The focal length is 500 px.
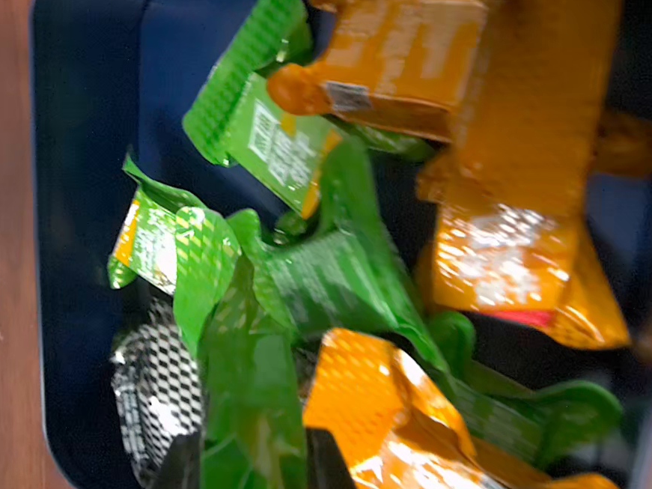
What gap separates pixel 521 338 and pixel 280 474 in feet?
0.368

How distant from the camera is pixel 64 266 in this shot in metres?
0.185

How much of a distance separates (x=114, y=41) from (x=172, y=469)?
165mm

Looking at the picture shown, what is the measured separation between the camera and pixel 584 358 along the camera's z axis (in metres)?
0.165

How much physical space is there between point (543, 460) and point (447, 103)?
97 millimetres

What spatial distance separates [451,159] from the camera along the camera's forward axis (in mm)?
137

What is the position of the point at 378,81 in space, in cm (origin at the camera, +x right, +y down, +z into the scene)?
(1.4, -4.2, 13.6)

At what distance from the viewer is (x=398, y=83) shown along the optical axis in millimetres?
134

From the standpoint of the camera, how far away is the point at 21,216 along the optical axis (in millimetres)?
258

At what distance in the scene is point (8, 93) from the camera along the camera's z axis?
0.791ft

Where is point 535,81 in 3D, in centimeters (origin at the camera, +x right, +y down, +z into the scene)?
(5.1, -3.9, 13.0)

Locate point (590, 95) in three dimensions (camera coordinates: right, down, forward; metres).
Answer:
(0.062, -0.034, 0.126)

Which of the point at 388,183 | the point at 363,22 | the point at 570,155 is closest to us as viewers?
the point at 570,155

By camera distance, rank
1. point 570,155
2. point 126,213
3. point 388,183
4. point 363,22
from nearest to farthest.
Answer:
point 570,155
point 363,22
point 388,183
point 126,213

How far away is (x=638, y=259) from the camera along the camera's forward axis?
153mm

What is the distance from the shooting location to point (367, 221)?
5.91 inches

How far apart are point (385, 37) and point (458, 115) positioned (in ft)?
0.102

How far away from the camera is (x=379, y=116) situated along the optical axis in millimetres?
141

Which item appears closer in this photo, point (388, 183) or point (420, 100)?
point (420, 100)

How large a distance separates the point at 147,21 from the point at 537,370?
188 millimetres

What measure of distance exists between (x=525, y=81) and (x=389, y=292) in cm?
6.4

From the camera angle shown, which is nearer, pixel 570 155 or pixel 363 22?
pixel 570 155

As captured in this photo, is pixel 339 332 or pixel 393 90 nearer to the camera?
pixel 393 90
